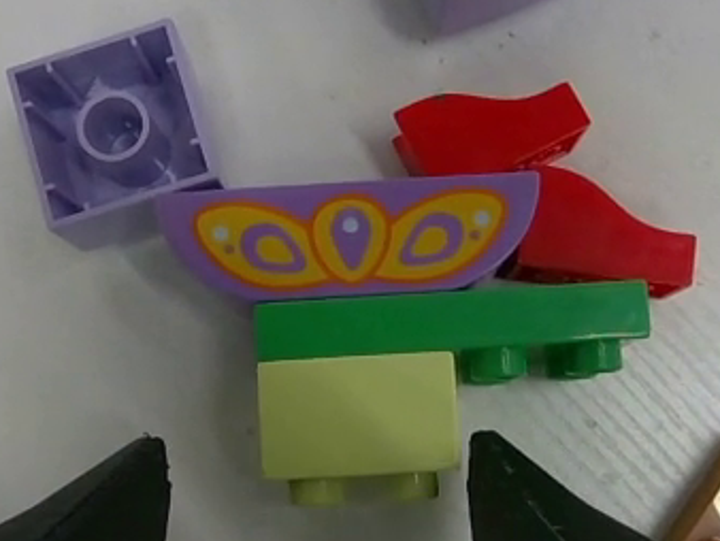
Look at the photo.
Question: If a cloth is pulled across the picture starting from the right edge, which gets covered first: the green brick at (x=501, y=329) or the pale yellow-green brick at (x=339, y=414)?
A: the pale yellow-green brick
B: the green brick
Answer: B

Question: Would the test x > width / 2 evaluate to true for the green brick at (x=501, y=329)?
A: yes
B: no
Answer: A

